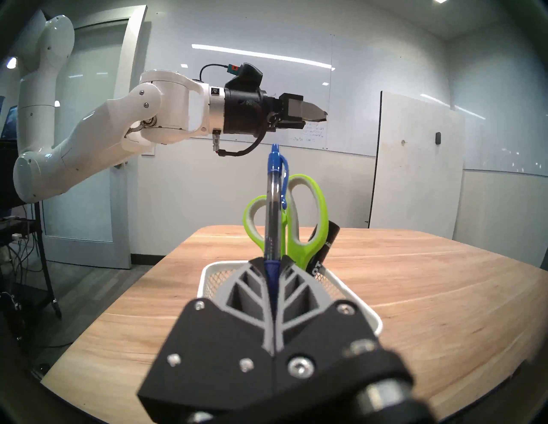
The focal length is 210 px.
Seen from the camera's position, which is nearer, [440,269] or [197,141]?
[440,269]

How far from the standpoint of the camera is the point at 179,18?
1.604 metres

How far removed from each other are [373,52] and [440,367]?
8.906ft

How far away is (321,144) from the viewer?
6.644 ft

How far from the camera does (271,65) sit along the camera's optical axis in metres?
1.824

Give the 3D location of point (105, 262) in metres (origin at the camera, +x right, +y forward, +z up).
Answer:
(-1.571, 1.768, -0.538)

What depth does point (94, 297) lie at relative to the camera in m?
1.314

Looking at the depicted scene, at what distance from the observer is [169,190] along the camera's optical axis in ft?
6.069

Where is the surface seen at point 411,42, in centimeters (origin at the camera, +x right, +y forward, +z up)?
(167.7, 201.1, 195.1)

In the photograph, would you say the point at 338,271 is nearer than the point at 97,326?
No

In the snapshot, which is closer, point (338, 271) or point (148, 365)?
point (148, 365)

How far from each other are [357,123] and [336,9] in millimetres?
1263

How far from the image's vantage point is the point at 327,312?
0.239ft

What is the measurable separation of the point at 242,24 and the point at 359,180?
1.911 m

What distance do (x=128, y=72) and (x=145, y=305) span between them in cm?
208.4

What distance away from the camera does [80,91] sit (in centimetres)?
154.2

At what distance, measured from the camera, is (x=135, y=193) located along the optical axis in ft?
5.905
